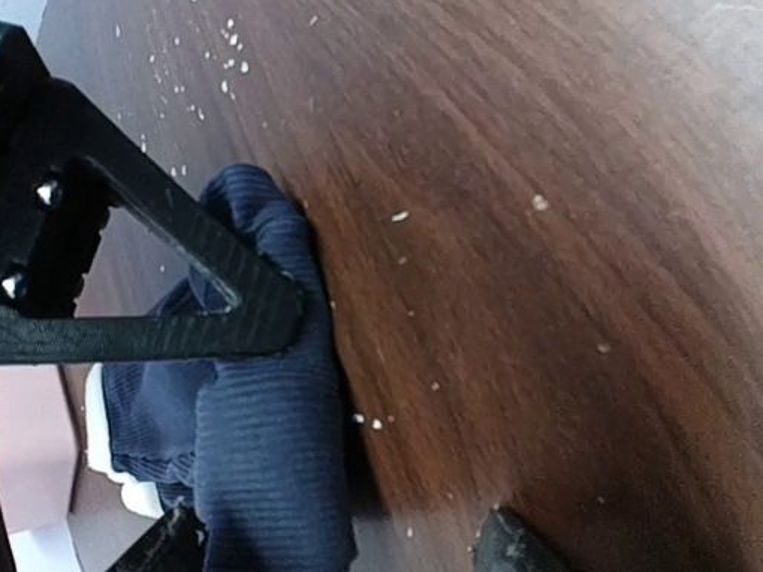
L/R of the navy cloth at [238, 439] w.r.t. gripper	Left
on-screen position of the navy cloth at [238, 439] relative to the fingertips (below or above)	Above
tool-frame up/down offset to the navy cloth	Up by 1.1 centimetres
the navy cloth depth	10.5 centimetres
